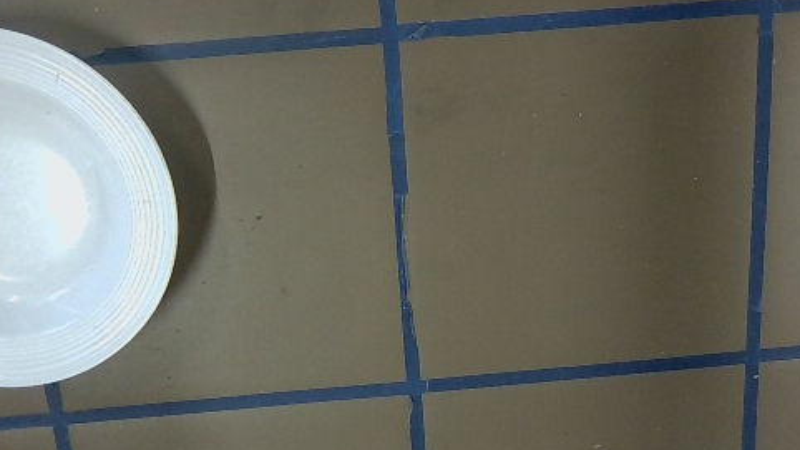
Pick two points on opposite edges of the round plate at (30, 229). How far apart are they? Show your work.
True span: about 21.4 cm
Edge pixels: (29, 37), (29, 384)
Span in pixels = 384 - 37 = 347 px
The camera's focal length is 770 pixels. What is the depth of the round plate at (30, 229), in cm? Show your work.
Depth = focal length * true span / span in pixels = 770 * 21.4 / 347 = 47.5 cm
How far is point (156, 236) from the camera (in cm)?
47.0
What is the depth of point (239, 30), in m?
0.473
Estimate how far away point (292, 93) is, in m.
0.483
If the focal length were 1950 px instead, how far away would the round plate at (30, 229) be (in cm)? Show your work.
Depth = focal length * true span / span in pixels = 1950 * 21.4 / 347 = 120.3 cm
